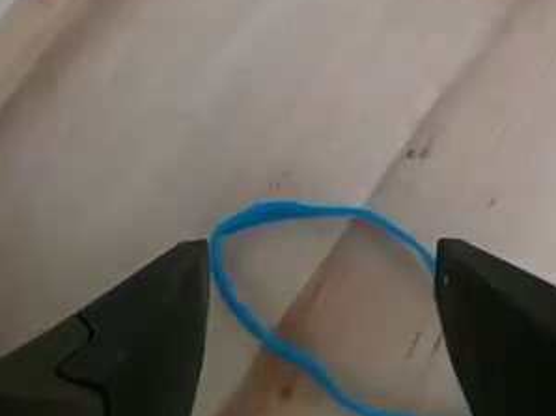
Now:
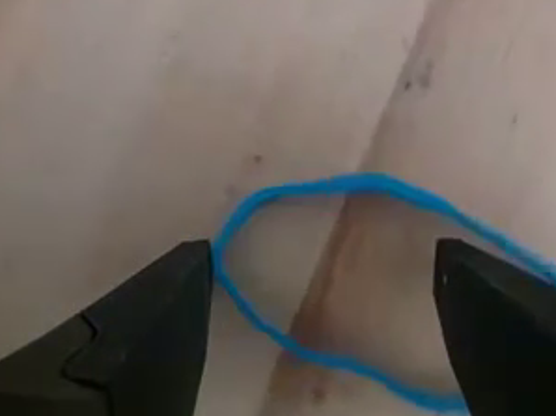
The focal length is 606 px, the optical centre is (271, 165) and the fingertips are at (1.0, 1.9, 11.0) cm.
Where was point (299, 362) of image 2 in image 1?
[277, 360]
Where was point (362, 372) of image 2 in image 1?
[327, 379]
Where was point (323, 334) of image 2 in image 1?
[304, 338]
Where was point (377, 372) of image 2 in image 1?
[340, 381]
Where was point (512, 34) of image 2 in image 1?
[501, 133]
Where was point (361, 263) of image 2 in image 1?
[346, 284]
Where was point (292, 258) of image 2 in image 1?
[288, 268]
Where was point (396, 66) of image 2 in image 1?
[403, 137]
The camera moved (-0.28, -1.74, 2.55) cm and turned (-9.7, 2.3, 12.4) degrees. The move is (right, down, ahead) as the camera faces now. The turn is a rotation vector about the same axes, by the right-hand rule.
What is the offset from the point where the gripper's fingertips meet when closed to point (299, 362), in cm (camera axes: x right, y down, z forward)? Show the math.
In image 1: (277, 360)
Lens distortion: small
Without the rotation = (277, 360) rotated by (9.7, -2.3, -12.4) degrees = (282, 249)
Parallax in y = 249 − 362 = -113 px
Pixels from centre = 249 − 165 = 84 px
Depth = (focal length × move down − pixels from centre × move ahead) ÷ parallax = (606 × (-1.74) − 84 × 2.55) ÷ (-113) = (-1054.44 − 214.2) ÷ (-113) = -1268.64 ÷ (-113) = 11.2 cm
Right of the camera = (x − centre x) × depth ÷ focal length = (299 − 271) × 11.2 ÷ 606 = 0.5 cm
Down from the camera = (y − centre y) × depth ÷ focal length = (362 − 165) × 11.2 ÷ 606 = 3.6 cm
Offset = (right, down, depth) − fingertips = (0.5, 3.6, 11.2) − (1.0, 1.9, 11.0) = (-0.5, 1.7, 0.2) cm
Is that point where the fingertips would close? maybe
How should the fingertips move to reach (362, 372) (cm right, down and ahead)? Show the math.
In image 1: (327, 379)
Lens distortion: small
Without the rotation = (327, 379) rotated by (9.7, -2.3, -12.4) degrees = (333, 256)
Parallax in y = 256 − 372 = -116 px
Pixels from centre = 256 − 165 = 91 px
Depth = (focal length × move down − pixels from centre × move ahead) ÷ parallax = (606 × (-1.74) − 91 × 2.55) ÷ (-116) = (-1054.44 − 232.05) ÷ (-116) = -1286.49 ÷ (-116) = 11.1 cm
Right of the camera = (x − centre x) × depth ÷ focal length = (362 − 271) × 11.1 ÷ 606 = 1.7 cm
Down from the camera = (y − centre y) × depth ÷ focal length = (372 − 165) × 11.1 ÷ 606 = 3.8 cm
Offset = (right, down, depth) − fingertips = (1.7, 3.8, 11.1) − (1.0, 1.9, 11.0) = (0.7, 1.9, 0.1) cm
Is that point where the fingertips would close? maybe
